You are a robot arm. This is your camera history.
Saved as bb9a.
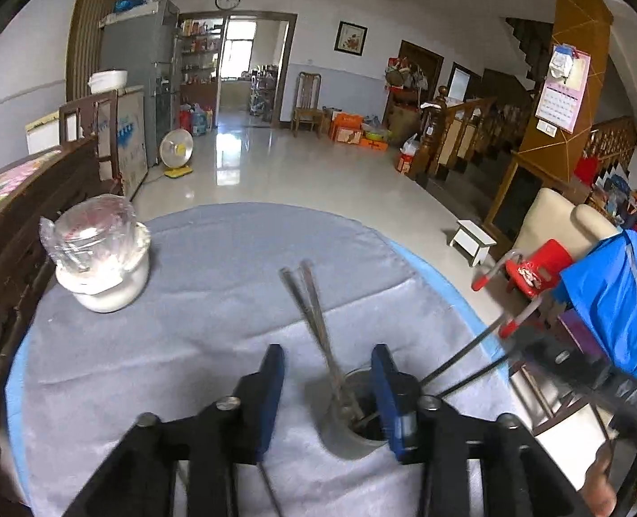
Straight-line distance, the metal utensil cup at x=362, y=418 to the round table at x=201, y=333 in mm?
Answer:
Approximately 256 mm.
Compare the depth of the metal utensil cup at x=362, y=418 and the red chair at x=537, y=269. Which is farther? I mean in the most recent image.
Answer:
The red chair.
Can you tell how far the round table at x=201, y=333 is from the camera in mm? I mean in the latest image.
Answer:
Approximately 366 mm.
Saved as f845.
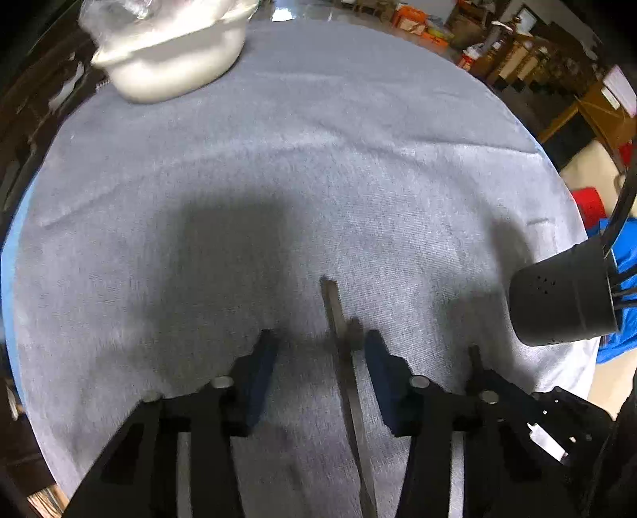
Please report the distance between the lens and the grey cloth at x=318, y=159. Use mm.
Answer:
Approximately 164 mm.
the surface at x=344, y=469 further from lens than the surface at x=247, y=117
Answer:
No.
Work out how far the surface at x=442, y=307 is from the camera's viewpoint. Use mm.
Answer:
Approximately 148 mm.
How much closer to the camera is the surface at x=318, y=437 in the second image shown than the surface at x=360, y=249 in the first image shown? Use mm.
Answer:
488 mm.
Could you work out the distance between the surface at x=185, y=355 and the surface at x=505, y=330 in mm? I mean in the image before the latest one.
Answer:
Approximately 1538 mm.
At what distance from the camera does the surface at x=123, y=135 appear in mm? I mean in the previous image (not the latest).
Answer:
Approximately 1428 mm.
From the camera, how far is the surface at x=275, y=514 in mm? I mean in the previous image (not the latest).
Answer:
Approximately 190 mm.
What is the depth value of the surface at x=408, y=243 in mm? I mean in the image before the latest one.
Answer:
Approximately 1868 mm.
